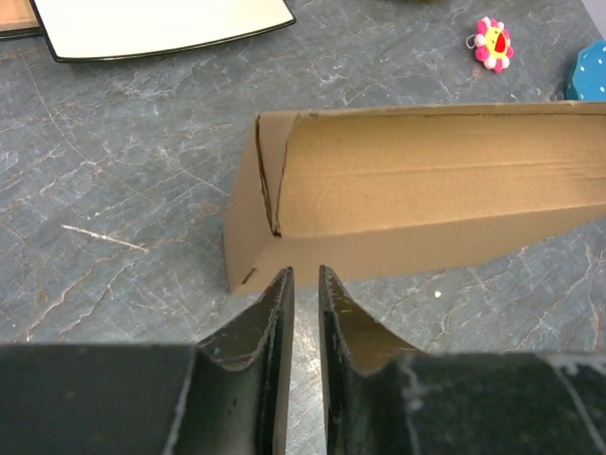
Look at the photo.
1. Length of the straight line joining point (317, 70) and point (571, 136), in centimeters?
Roughly 26.7 centimeters in a straight line.
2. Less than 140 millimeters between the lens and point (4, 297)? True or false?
false
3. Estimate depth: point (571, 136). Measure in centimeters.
Roughly 22.1 centimeters.
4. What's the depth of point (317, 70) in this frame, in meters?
0.418 meters from the camera.
